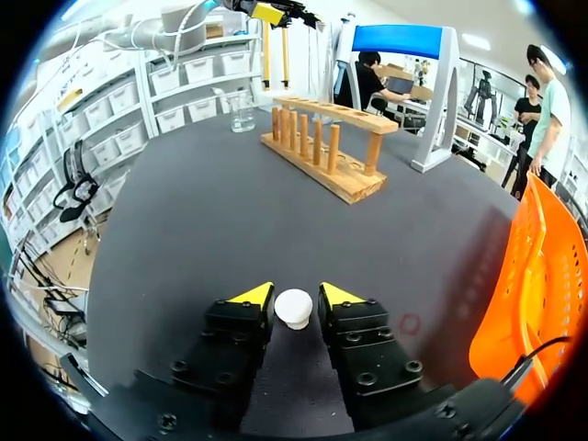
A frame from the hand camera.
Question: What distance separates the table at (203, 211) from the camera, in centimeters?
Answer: 20.4 centimeters

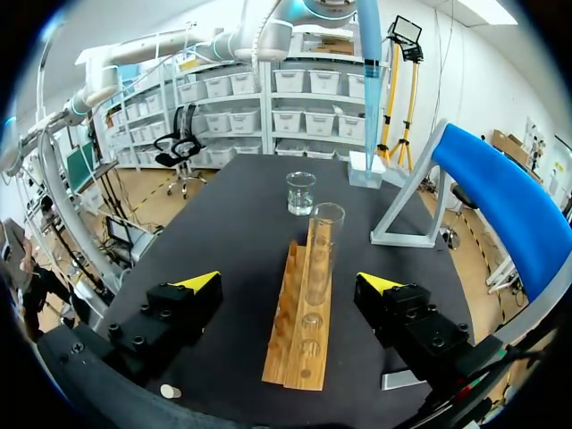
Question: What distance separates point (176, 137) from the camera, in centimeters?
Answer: 178.9 centimeters

